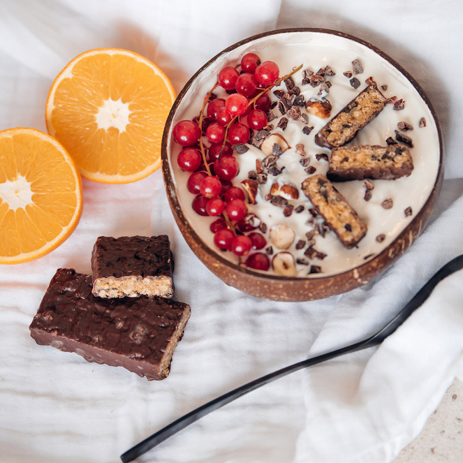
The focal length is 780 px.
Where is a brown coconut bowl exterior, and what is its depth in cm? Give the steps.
Pixel: (300, 285)
Edge pixels: (184, 238), (439, 192)
Span in the image = sqrt((439 - 184)^2 + (238 - 192)^2) = 259 px
True span: about 11.7 cm
Distance from the camera = focal length * true span / span in the image = 780 * 11.7 / 259 = 35.2 cm
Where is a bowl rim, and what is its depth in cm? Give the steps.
Pixel: (309, 277)
Edge pixels: (165, 189), (441, 129)
Span in the image = sqrt((441 - 165)^2 + (189 - 129)^2) = 282 px
True span: about 13.3 cm
Distance from the camera = focal length * true span / span in the image = 780 * 13.3 / 282 = 36.8 cm
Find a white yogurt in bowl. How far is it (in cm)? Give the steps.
Pixel: (294, 173)
Edge pixels: (199, 73), (423, 205)
Span in the image = sqrt((423 - 199)^2 + (205 - 73)^2) = 260 px
True span: about 12.6 cm
Distance from the camera = focal length * true span / span in the image = 780 * 12.6 / 260 = 37.8 cm
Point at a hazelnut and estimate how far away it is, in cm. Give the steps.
Pixel: (272, 142)
Edge pixels: (260, 147), (286, 140)
Span in the image = sqrt((286 - 260)^2 + (147 - 140)^2) = 27 px
True span: about 1.3 cm
Distance from the camera = focal length * true span / span in the image = 780 * 1.3 / 27 = 37.6 cm
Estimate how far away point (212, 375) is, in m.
0.398
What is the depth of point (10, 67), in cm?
45.8
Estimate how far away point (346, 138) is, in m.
0.369
